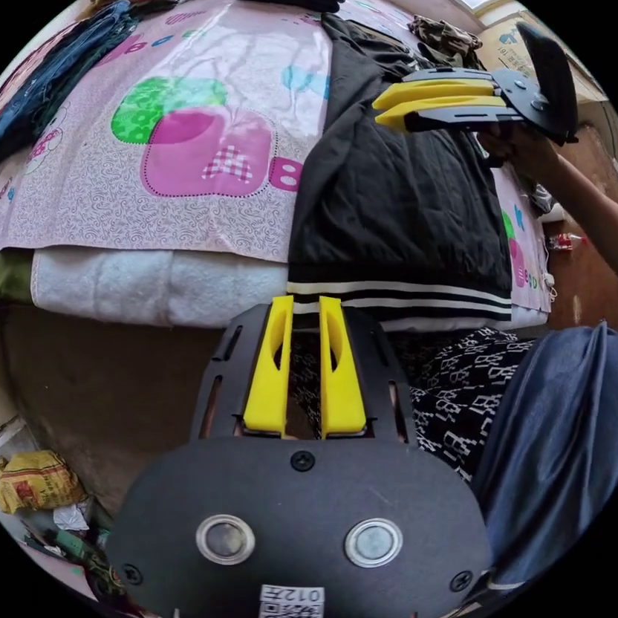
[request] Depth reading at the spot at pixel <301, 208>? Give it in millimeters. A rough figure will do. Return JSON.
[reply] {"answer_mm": 195}
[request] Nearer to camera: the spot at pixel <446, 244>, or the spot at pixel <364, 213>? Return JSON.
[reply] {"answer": "spot at pixel <364, 213>"}
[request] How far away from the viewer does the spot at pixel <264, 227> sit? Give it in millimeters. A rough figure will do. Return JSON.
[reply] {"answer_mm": 187}
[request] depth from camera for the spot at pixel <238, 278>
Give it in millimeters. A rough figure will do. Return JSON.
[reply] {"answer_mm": 188}
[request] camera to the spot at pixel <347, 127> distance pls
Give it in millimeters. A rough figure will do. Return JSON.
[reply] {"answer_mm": 190}
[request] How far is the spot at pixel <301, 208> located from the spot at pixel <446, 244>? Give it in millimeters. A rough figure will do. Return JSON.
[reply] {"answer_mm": 207}
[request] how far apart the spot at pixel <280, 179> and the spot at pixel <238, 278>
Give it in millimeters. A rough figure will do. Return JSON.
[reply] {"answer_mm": 113}
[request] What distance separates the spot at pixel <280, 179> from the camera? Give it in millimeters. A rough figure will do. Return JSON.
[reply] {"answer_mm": 191}
